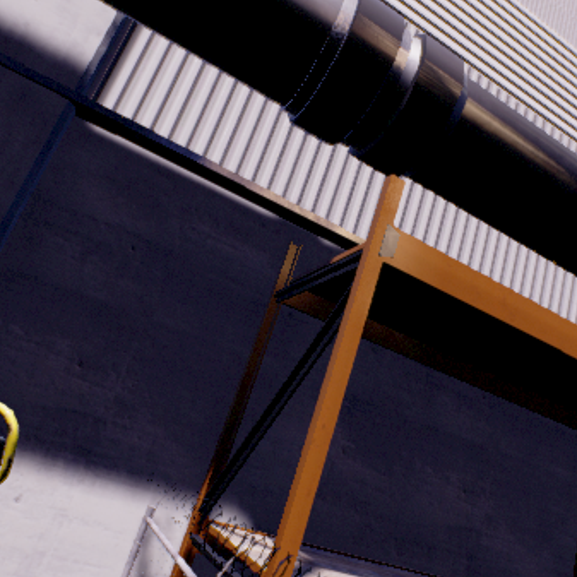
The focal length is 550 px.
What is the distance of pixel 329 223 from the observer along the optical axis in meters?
5.32

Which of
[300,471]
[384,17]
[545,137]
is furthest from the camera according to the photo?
[545,137]

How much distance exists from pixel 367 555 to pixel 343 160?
3971 millimetres

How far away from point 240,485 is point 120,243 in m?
2.32

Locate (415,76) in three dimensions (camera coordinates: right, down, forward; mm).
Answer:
(1022, -1682, 4281)

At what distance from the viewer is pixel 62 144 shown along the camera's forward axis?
481 cm

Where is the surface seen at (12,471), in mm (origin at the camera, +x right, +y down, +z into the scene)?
(-1991, 1351, 4273)

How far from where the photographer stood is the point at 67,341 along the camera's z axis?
15.0 feet

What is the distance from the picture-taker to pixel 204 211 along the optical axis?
516 centimetres

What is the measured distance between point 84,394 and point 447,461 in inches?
142

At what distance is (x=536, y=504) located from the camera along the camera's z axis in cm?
597

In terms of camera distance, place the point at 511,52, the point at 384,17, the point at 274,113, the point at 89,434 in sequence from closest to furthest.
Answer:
the point at 384,17 → the point at 89,434 → the point at 274,113 → the point at 511,52

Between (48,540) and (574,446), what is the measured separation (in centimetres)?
565

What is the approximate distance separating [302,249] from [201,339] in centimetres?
134

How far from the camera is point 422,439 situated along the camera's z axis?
18.3 feet

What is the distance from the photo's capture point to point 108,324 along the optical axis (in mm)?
4688

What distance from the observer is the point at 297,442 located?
5.08 meters

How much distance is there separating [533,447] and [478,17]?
5.49 m

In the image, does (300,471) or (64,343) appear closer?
(300,471)

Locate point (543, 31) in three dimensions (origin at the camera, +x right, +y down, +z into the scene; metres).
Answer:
(3.63, -3.63, 7.43)

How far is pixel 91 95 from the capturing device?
4974 millimetres

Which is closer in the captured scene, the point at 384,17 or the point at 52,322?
the point at 384,17

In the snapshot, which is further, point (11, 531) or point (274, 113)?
point (274, 113)
